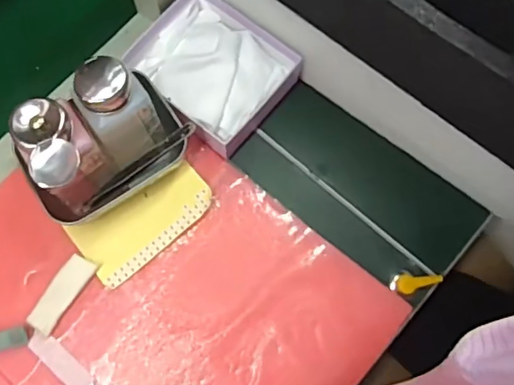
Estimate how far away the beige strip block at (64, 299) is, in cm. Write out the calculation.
Opposite edges: (86, 260), (34, 329)
Real size ≈ 7.4 cm
Size in pixels = √((86 − 34)² + (329 − 260)²) = 86 px
Focal length ≈ 530 px
Distance from the camera = focal length × real size ÷ size in pixels = 530 × 7.4 ÷ 86 = 45.6 cm
